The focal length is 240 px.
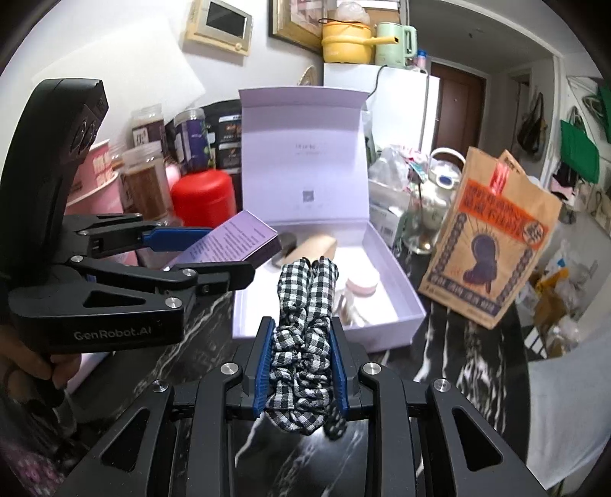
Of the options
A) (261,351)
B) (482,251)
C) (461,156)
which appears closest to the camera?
(261,351)

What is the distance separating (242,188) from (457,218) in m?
0.337

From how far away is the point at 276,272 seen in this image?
15.15 inches

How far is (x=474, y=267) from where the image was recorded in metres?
0.268

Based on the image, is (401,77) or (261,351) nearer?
(261,351)

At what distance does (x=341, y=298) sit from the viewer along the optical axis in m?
0.299

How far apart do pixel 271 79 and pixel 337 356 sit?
0.889 m

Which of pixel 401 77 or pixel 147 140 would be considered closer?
pixel 147 140

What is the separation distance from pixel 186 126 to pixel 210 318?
1.034 feet

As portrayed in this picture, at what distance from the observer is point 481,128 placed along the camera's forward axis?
2.299 m

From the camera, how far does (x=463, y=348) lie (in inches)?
10.36

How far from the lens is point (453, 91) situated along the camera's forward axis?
2.240 m

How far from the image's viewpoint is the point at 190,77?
35.6 cm

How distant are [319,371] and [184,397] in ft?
0.178

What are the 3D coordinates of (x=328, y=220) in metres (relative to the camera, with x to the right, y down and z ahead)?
(0.049, -0.071, 0.407)

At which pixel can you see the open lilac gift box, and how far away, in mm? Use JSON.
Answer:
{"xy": [397, 306], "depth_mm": 312}

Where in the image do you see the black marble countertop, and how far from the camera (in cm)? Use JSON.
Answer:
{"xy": [439, 344], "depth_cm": 27.3}

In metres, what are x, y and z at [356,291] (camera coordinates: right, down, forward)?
(0.082, 0.045, 0.340)

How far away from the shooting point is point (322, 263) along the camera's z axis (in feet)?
0.411
